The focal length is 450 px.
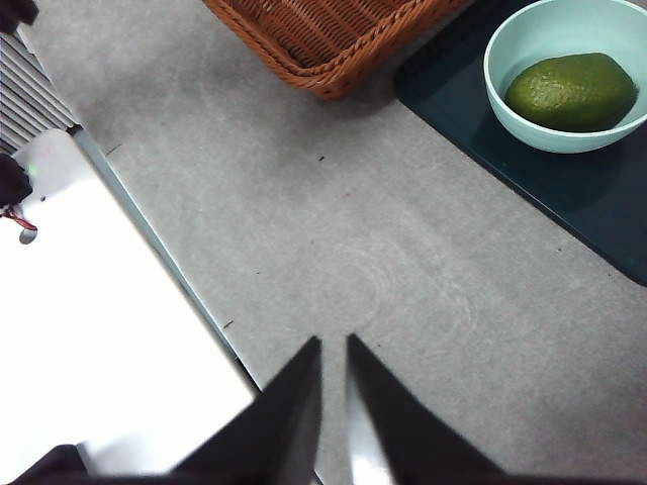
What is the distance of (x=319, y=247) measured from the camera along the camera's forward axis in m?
0.360

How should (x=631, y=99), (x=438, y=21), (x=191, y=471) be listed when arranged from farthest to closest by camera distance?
1. (x=438, y=21)
2. (x=631, y=99)
3. (x=191, y=471)

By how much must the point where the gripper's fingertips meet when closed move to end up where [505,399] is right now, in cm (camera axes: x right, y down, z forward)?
(11.1, 7.2, 17.0)

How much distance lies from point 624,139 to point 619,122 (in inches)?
1.10

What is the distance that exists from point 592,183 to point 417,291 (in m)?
0.148

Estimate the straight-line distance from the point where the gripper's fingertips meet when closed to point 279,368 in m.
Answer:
0.221

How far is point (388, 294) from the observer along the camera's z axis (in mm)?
334

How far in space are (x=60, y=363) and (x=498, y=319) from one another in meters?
0.341

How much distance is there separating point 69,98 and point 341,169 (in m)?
0.319

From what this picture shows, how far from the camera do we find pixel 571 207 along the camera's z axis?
32.5 cm

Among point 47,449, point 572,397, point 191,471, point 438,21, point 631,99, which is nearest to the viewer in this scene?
point 191,471

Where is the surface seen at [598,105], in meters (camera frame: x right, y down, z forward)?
(0.176, -0.089, 0.302)

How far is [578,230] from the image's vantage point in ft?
1.041

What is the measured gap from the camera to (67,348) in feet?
1.224

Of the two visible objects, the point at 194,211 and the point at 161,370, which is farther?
the point at 194,211

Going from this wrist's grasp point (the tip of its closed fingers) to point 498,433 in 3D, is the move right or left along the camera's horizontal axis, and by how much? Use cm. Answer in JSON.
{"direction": "right", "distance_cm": 10.4}

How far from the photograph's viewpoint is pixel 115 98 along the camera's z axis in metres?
0.472

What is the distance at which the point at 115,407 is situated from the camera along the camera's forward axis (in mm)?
345

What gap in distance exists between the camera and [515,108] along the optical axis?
0.325m

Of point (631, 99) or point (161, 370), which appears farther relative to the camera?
point (161, 370)

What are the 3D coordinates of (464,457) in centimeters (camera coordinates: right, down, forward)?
(2.0, 3.3, 7.0)

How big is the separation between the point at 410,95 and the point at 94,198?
30.3 centimetres

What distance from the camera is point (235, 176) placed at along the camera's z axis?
1.325ft

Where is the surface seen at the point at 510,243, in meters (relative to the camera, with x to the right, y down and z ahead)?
(0.129, 0.001, 0.330)

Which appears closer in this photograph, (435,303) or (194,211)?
(435,303)

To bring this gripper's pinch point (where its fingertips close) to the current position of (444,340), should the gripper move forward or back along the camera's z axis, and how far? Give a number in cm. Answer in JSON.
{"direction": "forward", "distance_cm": 19.1}

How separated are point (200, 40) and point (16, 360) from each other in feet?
1.137
